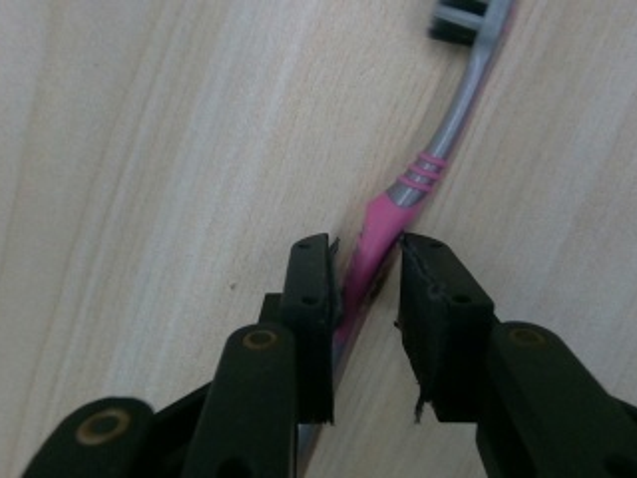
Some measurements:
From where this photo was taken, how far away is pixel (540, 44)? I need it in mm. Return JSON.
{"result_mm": 104}
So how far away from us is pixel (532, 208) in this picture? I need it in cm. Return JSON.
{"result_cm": 10.9}
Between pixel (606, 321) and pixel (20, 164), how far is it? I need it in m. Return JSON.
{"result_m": 0.165}
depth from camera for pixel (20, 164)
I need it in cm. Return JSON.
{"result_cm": 12.3}
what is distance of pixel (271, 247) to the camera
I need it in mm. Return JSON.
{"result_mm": 118}
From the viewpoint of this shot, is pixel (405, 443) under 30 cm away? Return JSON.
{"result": true}
